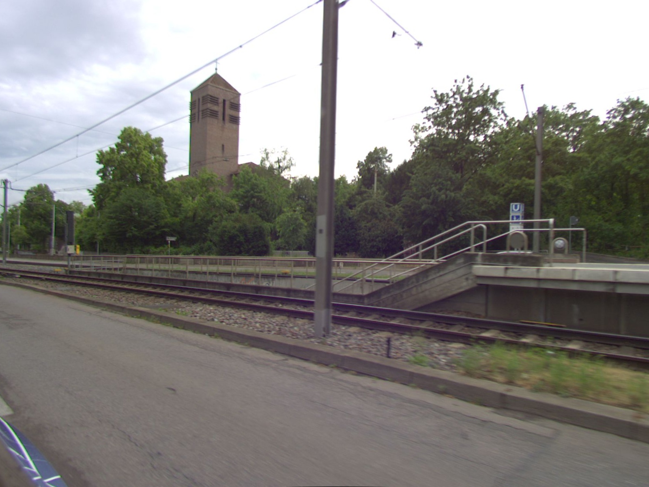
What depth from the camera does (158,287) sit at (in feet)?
51.3

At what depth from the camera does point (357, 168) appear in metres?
57.7

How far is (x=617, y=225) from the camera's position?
33.5 meters

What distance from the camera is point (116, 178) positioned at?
53300mm

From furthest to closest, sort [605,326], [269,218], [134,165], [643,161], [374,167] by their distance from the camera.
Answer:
[269,218] > [134,165] > [374,167] > [643,161] > [605,326]

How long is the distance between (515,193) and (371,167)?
96.4ft

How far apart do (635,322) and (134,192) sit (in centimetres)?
5585

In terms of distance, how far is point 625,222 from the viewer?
3502 centimetres

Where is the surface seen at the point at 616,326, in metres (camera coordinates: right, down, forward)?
(5.28, 1.46, 7.13)

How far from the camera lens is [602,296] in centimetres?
729

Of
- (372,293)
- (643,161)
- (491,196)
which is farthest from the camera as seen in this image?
(643,161)

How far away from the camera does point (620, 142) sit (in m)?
34.9

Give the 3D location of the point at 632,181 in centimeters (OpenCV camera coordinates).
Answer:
(2673, -522, 3406)

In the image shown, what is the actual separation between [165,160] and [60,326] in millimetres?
61624

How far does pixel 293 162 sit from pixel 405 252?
57.7 meters

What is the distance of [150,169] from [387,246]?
3710cm

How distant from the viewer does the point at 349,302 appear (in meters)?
10.7

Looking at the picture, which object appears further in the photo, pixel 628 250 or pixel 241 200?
pixel 241 200

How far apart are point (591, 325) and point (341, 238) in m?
29.3

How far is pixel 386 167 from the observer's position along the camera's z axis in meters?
56.2

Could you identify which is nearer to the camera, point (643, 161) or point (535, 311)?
point (535, 311)

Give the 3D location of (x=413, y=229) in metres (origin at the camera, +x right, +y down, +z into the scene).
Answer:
(6.93, -1.05, 31.19)

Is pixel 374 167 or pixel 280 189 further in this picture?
pixel 280 189
